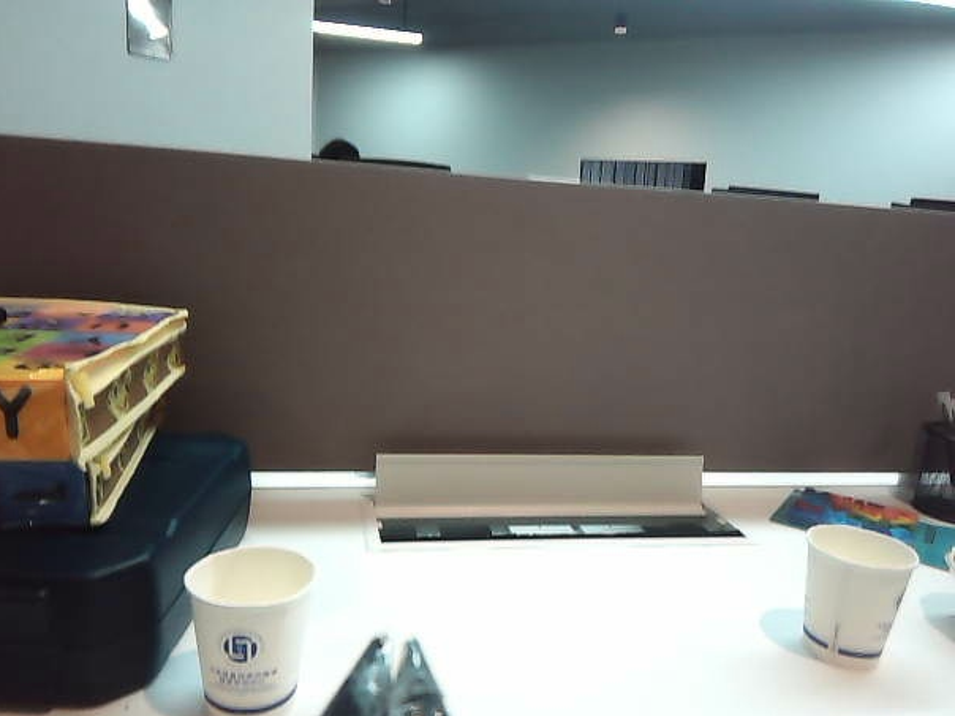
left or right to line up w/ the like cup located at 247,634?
left
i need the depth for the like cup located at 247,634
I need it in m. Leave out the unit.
0.397
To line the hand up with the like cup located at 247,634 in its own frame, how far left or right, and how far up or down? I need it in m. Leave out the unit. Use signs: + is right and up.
(-0.111, -0.235)
